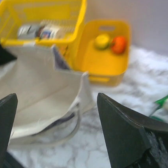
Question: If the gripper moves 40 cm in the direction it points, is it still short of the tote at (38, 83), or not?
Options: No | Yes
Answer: No

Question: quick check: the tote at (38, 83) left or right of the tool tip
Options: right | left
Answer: left

